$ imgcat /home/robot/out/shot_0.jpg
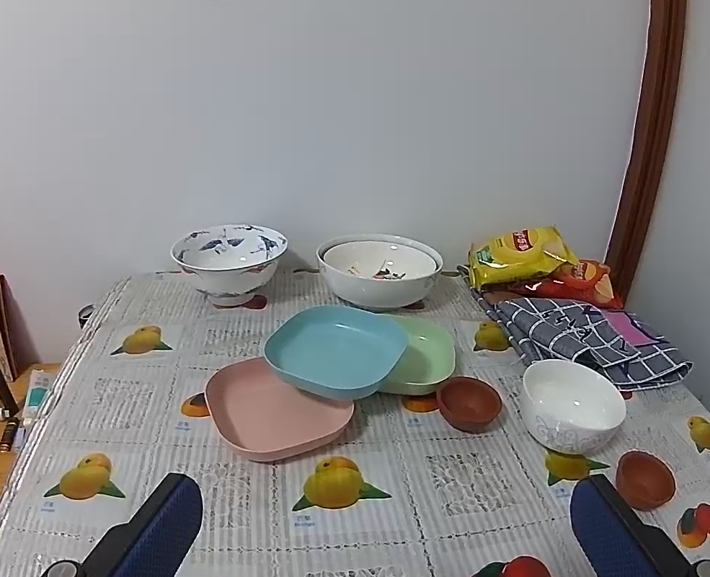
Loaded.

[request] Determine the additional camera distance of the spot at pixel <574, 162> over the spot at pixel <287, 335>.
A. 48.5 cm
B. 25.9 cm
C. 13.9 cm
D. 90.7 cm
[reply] B. 25.9 cm
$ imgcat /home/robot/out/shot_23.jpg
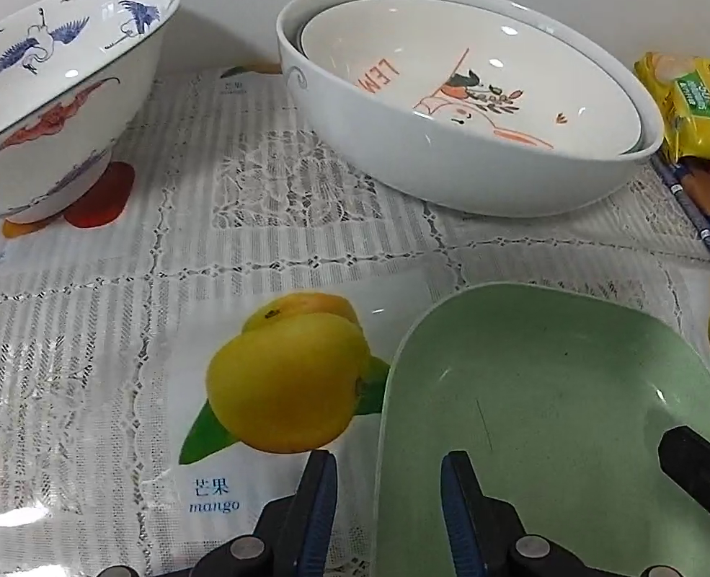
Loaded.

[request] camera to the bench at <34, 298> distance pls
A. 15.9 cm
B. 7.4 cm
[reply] A. 15.9 cm
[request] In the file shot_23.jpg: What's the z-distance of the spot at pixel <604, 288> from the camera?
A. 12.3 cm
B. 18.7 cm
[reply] B. 18.7 cm
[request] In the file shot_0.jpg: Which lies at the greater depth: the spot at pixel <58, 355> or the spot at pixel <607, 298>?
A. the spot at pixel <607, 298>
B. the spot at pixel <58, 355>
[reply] B. the spot at pixel <58, 355>
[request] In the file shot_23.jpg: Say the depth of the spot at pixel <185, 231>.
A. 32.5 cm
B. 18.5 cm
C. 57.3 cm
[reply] B. 18.5 cm
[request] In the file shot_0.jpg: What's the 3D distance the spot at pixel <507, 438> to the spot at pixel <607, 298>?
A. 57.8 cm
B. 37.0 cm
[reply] B. 37.0 cm
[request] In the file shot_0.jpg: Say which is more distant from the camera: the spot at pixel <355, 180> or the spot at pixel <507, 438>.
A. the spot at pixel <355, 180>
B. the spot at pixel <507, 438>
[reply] A. the spot at pixel <355, 180>
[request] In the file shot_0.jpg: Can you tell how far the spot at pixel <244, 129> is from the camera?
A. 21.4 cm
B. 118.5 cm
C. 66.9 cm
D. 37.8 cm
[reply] C. 66.9 cm
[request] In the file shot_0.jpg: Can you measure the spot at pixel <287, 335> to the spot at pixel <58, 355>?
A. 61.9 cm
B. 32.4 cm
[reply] A. 61.9 cm
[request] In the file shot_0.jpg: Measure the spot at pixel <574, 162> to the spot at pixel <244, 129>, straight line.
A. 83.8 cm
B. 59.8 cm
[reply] B. 59.8 cm
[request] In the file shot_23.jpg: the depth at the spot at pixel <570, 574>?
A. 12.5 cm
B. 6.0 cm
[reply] B. 6.0 cm
